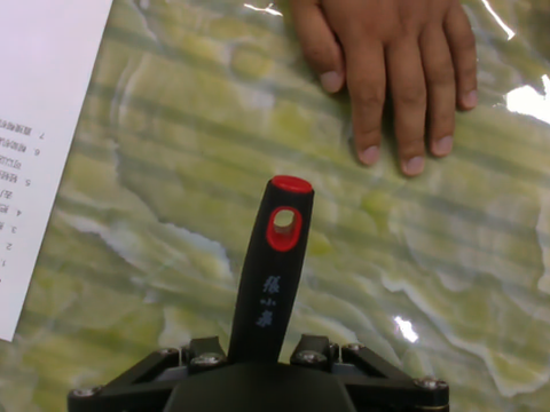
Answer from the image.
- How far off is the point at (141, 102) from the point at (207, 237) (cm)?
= 10.2
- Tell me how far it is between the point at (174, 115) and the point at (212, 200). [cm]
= 6.4
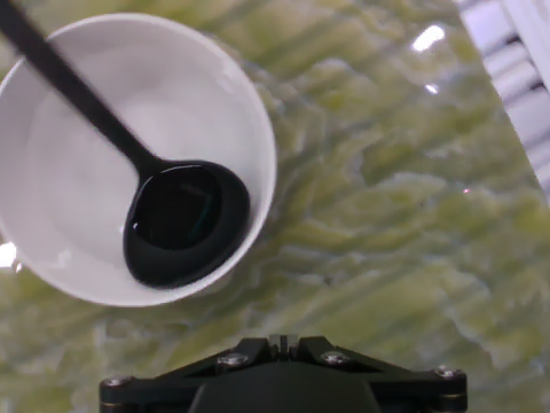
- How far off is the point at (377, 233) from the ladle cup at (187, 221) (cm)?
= 15.3
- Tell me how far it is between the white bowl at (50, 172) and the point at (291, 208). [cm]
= 17.8
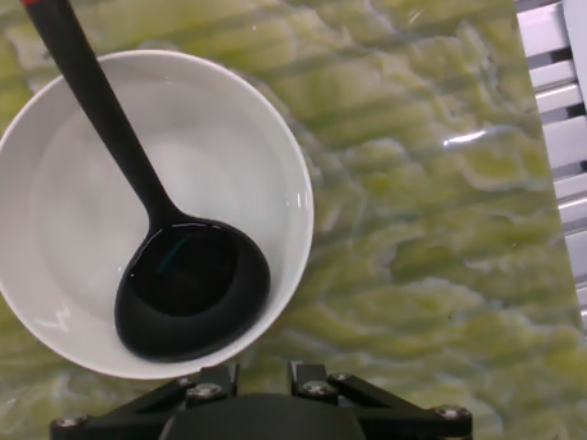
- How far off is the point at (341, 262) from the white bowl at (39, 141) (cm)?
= 21.2
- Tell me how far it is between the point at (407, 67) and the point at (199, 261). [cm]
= 19.5
